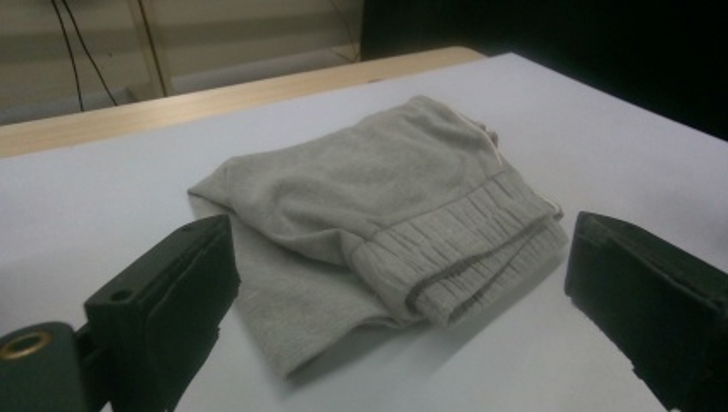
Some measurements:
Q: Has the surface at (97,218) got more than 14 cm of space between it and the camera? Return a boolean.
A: True
